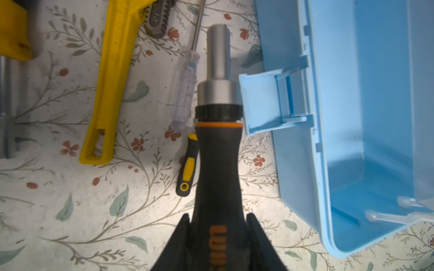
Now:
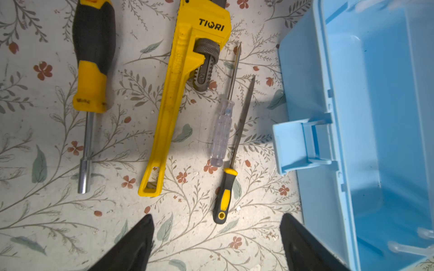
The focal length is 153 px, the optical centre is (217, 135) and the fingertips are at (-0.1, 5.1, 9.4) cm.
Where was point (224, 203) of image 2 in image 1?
[187, 173]
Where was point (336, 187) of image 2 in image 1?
[310, 148]
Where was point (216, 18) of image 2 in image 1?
out of view
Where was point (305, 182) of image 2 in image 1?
[281, 149]
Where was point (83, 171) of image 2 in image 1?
[1, 132]
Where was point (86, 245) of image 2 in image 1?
[20, 223]
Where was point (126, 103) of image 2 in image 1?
[60, 50]
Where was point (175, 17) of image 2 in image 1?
out of view
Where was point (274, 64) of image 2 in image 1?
[249, 13]
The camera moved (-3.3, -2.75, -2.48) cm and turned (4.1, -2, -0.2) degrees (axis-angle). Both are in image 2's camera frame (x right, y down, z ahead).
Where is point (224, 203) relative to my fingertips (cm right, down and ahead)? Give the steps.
In image 1: (187, 173)
Lens distortion: small
Without the rotation = (187, 173) rotated by (-4.1, 2, 0.2) degrees = (192, 184)
Shift in x = 192 - 224 = -32 px
Pixels from centre = 192 - 217 = -25 px
Depth = (focal length * move right - pixels from centre * move ahead) / shift = (153 * (-3.3) - (-25) * (-2.48)) / (-32) = (-504.9 - 62) / (-32) = -566.9 / (-32) = 17.7 cm
Right of the camera ~ 0.8 cm
Down from the camera ~ 7.4 cm
Offset = (right, down, depth) - fingertips = (0.8, 7.4, 17.7) - (-0.1, 5.1, 9.4) = (0.9, 2.3, 8.3) cm
Between the fingers? no
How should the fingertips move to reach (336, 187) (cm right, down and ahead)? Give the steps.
In image 1: (310, 148)
Lens distortion: small
Without the rotation = (310, 148) rotated by (-4.1, 2, 0.2) degrees = (318, 160)
Shift in y = 160 - 187 = -27 px
Pixels from centre = 160 - 135 = 25 px
Depth = (focal length * move down - pixels from centre * move ahead) / shift = (153 * (-2.75) - 25 * (-2.48)) / (-27) = (-420.75 - (-62)) / (-27) = -358.75 / (-27) = 13.3 cm
Right of the camera ~ 10.4 cm
Down from the camera ~ 4.3 cm
Offset = (right, down, depth) - fingertips = (10.4, 4.3, 13.3) - (-0.1, 5.1, 9.4) = (10.5, -0.8, 3.9) cm
Between the fingers? no
